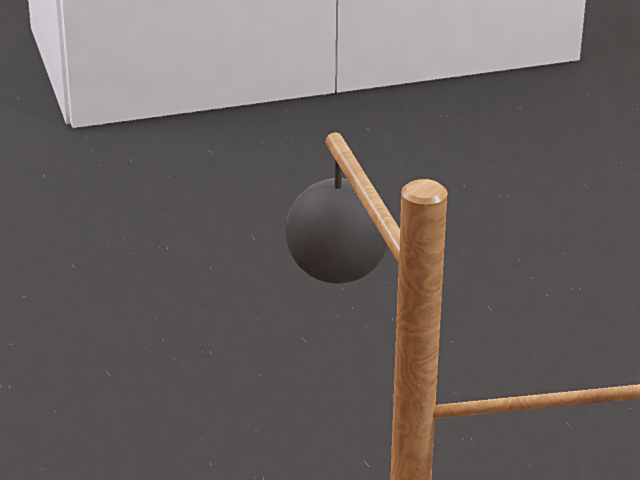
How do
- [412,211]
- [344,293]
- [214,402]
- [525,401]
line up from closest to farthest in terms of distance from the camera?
[412,211] → [525,401] → [214,402] → [344,293]

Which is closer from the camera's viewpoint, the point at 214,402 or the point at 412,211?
the point at 412,211

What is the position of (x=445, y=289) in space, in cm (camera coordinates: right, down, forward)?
(9.9, 3.9, 133.3)

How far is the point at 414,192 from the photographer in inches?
29.05

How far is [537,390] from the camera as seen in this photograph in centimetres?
122.3

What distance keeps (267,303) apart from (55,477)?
0.25 meters

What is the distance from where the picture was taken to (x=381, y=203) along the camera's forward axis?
81.0cm

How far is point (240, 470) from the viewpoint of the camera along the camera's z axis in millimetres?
1146

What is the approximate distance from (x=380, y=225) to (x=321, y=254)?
72 mm

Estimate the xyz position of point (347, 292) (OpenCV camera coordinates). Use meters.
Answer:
(0.022, 0.041, 1.328)

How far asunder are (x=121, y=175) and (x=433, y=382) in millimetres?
736

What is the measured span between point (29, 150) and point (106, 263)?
205mm

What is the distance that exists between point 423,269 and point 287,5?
830mm

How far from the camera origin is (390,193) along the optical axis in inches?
57.36

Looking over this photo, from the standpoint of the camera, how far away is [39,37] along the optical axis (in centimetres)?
166.9

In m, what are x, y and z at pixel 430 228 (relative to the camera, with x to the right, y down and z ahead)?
(0.049, -0.005, 0.741)

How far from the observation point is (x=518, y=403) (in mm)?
789

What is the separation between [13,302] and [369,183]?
1.838ft

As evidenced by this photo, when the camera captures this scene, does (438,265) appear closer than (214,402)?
Yes

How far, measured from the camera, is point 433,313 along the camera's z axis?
2.517 feet

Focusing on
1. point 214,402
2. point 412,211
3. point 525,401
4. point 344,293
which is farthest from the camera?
point 344,293

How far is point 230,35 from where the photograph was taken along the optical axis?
5.067 feet
